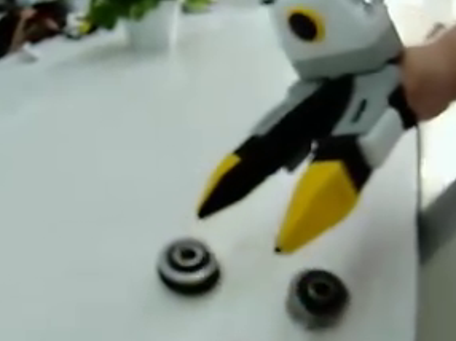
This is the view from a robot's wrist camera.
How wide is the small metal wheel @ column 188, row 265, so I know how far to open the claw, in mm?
Around 40 mm across.
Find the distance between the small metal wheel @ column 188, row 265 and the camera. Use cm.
Approximately 22.5 cm.
